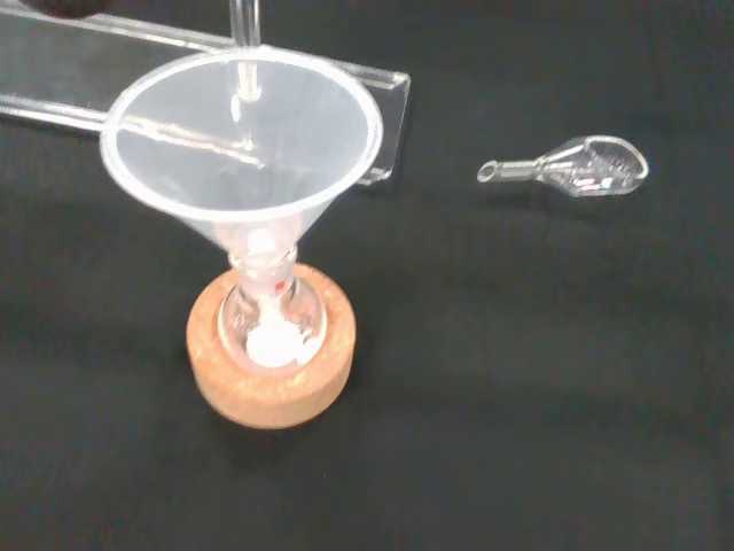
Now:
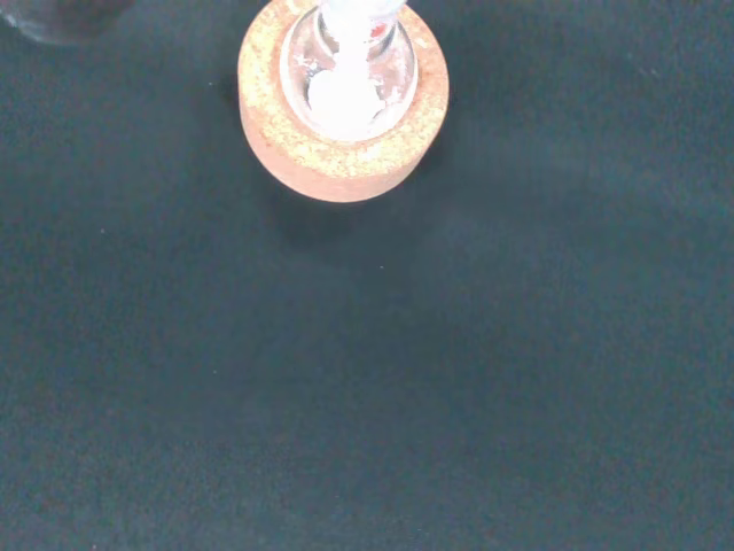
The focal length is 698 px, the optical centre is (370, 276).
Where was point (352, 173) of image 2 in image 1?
[283, 397]
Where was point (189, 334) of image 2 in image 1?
out of view
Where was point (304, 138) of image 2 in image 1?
[242, 376]
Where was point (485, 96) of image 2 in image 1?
[392, 326]
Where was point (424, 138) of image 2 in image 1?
[340, 361]
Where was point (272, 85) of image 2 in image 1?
[214, 341]
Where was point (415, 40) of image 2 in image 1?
[324, 292]
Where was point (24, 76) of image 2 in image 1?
[18, 371]
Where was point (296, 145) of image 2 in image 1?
[235, 383]
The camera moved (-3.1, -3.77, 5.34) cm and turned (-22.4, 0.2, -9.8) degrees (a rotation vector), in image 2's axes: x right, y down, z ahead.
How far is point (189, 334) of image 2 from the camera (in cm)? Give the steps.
Same point in image 1: out of view, so can't triangulate
Depth by eye ≈ 26.0 cm
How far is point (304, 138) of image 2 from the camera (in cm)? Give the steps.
Same point in image 1: (242, 376)
Lens distortion: small
Corrected for the turn = (242, 376) rotated by (22.4, -0.2, 9.8) degrees = (244, 75)
Shift in y = 75 − 138 = -63 px
Pixels from centre = 75 − 276 = -201 px
Depth = (focal length × move down − pixels from centre × move ahead) ÷ shift = (698 × (-3.77) − (-201) × 5.34) ÷ (-63) = (-2631.46 − (-1073.34)) ÷ (-63) = -1558.12 ÷ (-63) = 24.7 cm
